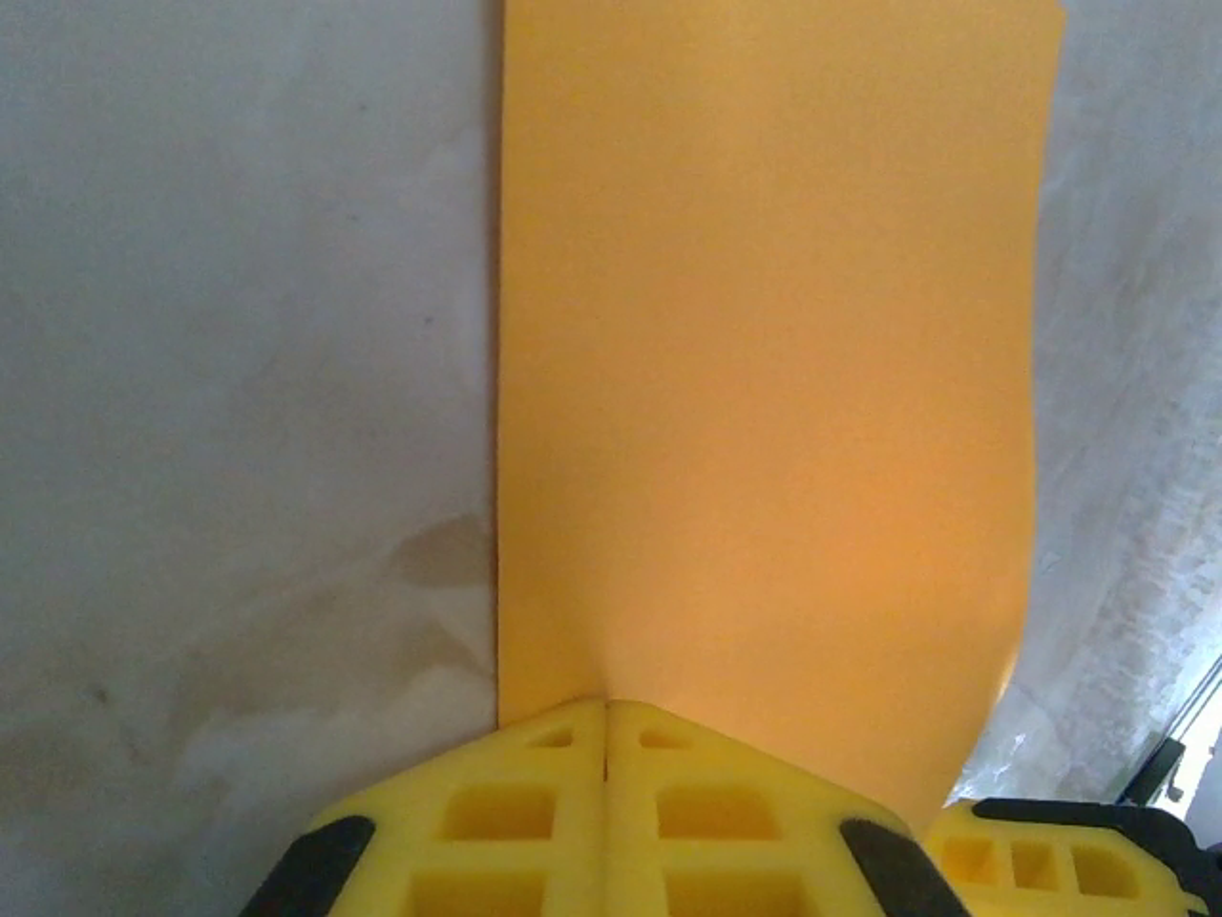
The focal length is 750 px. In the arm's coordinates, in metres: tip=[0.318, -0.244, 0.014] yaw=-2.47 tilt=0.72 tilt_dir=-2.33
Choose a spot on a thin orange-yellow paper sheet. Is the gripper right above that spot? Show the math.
Thin orange-yellow paper sheet: at (766, 476)
Spot straight below the gripper: (598, 734)
Offset right in the image ≈ 0.027 m
Offset up in the image ≈ 0.029 m
Image right, in the arm's axes = (cos(yaw), sin(yaw)) = (cos(-2.47), sin(-2.47)) = (-0.783, -0.622)
Image up, in the arm's axes = (-sin(yaw), cos(yaw)) = (0.622, -0.783)
Move = offset right · image right + offset up · image up = 0.027 · (-0.783, -0.622) + 0.029 · (0.622, -0.783) = (-0.003, -0.040) m
Target = tip + move = (0.318, -0.244) + (-0.003, -0.040) = (0.315, -0.284) m
Distance to move = √((-0.003)² + (-0.040)²) = 0.040 m
Lined up (within 0.02 m)? 0.040 ≥ 0.02, so no
